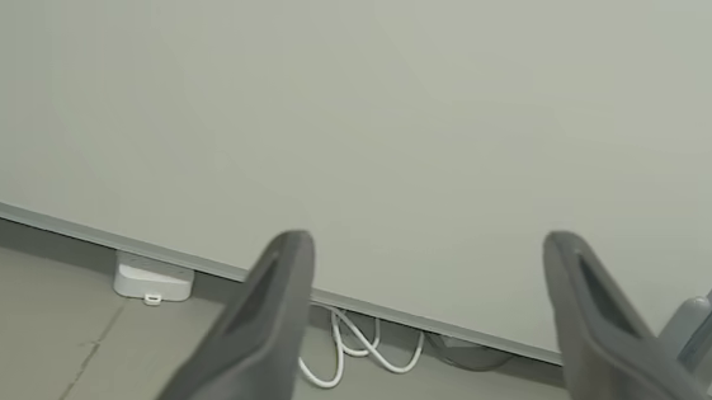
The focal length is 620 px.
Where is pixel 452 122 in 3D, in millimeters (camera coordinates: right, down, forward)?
(111, -89, 702)

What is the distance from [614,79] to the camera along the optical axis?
662 mm

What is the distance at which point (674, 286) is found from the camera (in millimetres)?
798

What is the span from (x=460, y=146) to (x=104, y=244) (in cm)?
45.3

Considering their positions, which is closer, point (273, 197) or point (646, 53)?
point (646, 53)

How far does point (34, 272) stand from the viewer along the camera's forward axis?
820 mm

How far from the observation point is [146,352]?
763 millimetres

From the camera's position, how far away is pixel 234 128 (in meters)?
0.724

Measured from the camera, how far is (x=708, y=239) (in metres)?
0.758

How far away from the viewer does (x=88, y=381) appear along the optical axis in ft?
2.324

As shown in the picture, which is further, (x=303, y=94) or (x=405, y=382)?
(x=405, y=382)

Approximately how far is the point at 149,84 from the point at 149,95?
0.045ft

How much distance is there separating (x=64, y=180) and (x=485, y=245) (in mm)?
509

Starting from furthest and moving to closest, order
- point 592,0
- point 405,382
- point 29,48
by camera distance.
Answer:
point 405,382
point 29,48
point 592,0

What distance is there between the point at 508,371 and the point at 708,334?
30.2 cm

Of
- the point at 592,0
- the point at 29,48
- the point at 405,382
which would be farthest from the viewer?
the point at 405,382

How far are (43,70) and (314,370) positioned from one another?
1.512 ft

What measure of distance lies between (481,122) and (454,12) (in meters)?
0.129

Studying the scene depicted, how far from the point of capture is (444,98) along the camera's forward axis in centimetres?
68.9

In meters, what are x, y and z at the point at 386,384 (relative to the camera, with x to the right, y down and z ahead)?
(0.042, 0.247, 0.831)

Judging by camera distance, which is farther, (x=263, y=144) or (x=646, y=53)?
(x=263, y=144)

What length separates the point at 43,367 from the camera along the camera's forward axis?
0.707m

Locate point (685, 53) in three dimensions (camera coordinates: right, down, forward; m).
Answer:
(0.366, -0.164, 0.642)
